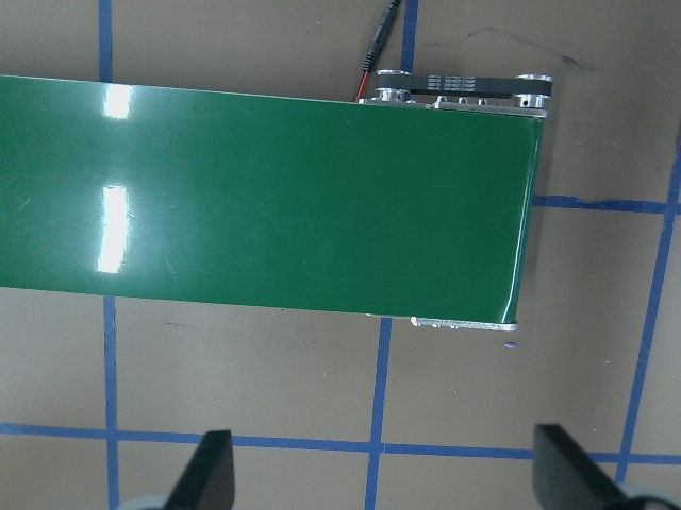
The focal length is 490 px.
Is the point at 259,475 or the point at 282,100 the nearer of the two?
the point at 282,100

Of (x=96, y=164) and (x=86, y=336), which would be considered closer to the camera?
(x=96, y=164)

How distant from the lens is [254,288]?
0.36 metres

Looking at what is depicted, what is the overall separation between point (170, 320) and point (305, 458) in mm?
180

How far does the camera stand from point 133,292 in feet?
1.18

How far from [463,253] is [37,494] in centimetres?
45.6

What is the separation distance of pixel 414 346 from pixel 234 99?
0.844ft

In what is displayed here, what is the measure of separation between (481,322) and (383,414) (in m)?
0.15

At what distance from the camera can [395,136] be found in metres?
0.34

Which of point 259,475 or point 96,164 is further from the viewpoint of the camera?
point 259,475

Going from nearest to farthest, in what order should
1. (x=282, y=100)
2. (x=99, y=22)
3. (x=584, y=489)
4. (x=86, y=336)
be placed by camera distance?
(x=584, y=489)
(x=282, y=100)
(x=99, y=22)
(x=86, y=336)

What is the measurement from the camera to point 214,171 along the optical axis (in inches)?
13.61

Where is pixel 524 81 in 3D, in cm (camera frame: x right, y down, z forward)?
(12.2, -11.8, 33.5)

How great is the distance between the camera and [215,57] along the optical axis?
39.4 centimetres

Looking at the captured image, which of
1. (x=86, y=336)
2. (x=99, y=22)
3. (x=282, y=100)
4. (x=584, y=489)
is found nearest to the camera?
(x=584, y=489)

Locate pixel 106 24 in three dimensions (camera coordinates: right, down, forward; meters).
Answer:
(-0.189, -0.182, 0.389)

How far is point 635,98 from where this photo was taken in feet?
1.33

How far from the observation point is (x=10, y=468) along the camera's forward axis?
459 mm

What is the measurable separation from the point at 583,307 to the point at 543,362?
61mm

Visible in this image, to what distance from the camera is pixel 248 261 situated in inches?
14.02

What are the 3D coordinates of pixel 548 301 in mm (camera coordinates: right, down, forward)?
(181, 42, 436)

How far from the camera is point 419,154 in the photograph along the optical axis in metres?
0.34

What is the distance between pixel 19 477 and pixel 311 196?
0.40 metres
